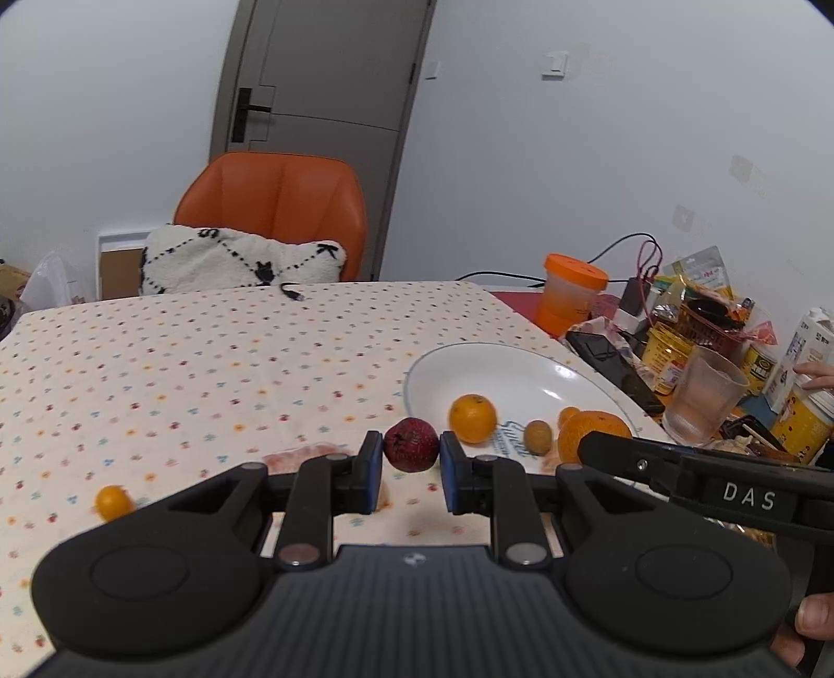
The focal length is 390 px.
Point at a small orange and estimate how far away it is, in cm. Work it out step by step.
Position in the image: (473, 420)
Endpoints: (457, 398), (488, 437)
Apparent span = sqrt((488 - 457)^2 + (437 - 398)^2) = 50 px
Real span: about 3.9 cm
Distance from the camera = focal length * real span / apparent span = 390 * 3.9 / 50 = 30.4 cm
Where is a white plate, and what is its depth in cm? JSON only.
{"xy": [525, 385], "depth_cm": 37.3}
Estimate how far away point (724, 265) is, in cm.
60.6
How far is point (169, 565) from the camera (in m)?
0.048
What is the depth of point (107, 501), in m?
0.158
